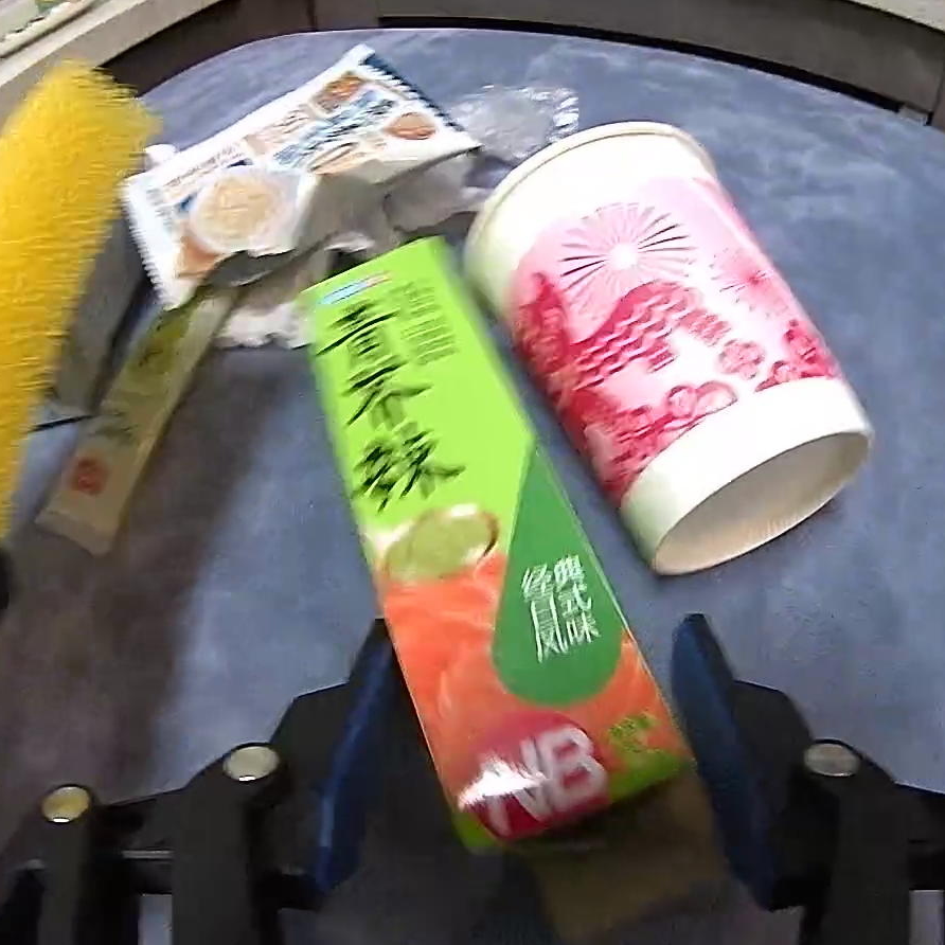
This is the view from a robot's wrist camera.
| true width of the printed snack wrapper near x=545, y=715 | 4 centimetres |
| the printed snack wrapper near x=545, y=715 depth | 10 centimetres |
